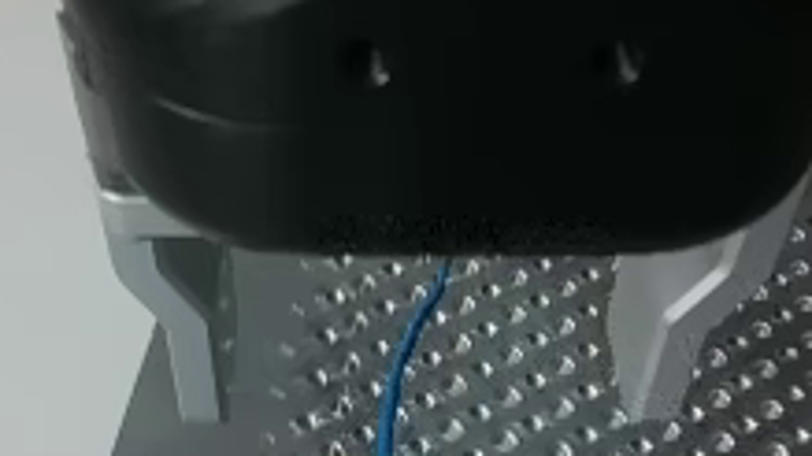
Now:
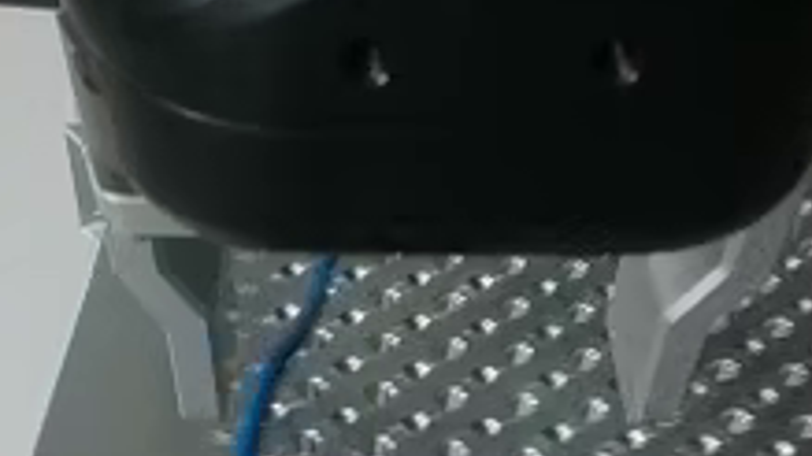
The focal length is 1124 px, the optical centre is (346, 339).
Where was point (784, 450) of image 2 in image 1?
[751, 431]
